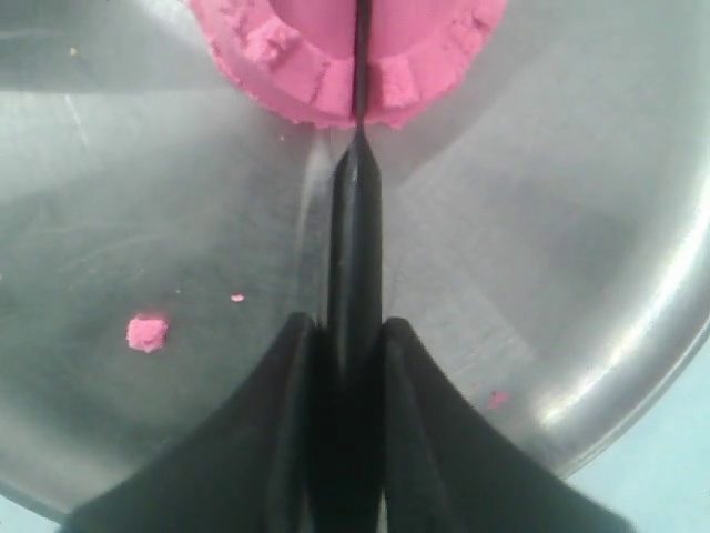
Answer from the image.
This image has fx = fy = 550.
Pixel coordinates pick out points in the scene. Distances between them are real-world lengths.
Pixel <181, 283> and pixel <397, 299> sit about 58 millimetres from each other.
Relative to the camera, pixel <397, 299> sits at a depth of 151 millimetres.
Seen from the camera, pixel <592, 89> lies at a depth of 152 millimetres.
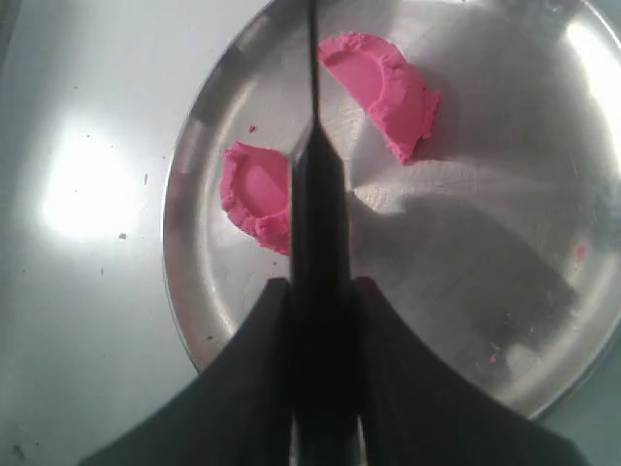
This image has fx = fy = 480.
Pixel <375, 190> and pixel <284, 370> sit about 161 millimetres from each other.
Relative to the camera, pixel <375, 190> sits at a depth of 237 millimetres.
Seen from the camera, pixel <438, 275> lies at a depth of 211 millimetres.
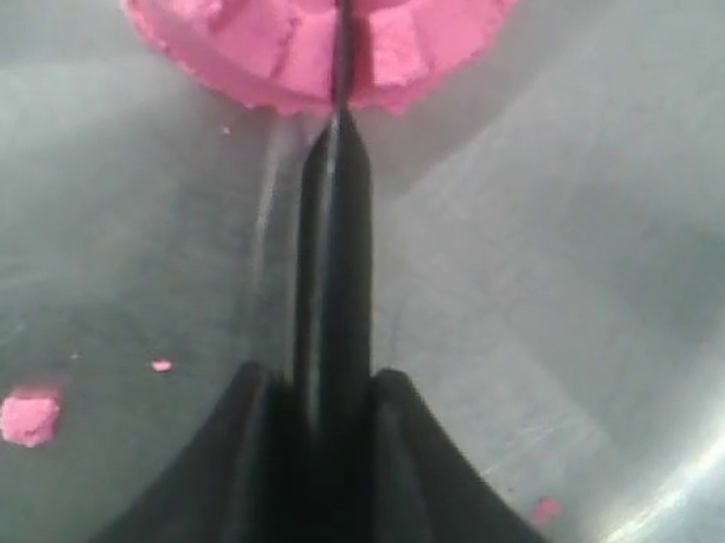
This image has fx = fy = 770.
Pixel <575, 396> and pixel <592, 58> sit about 64 millimetres from each other.
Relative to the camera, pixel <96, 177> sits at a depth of 130 millimetres.
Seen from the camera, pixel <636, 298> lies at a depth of 153 millimetres.
